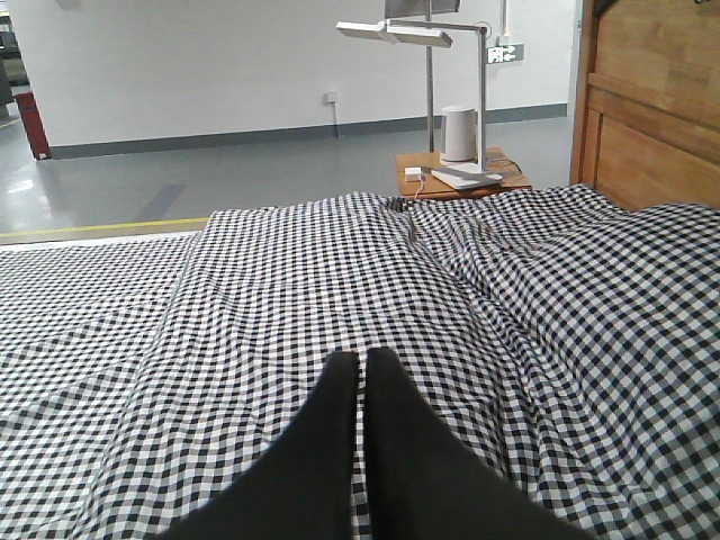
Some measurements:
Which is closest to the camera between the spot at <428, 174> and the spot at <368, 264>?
spot at <368, 264>
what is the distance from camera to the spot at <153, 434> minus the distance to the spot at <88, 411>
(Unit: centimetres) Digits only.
-19.8
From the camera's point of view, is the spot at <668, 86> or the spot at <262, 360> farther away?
spot at <668, 86>
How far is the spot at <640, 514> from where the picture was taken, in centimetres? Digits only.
55.8
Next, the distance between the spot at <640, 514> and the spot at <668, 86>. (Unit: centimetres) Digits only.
84.5
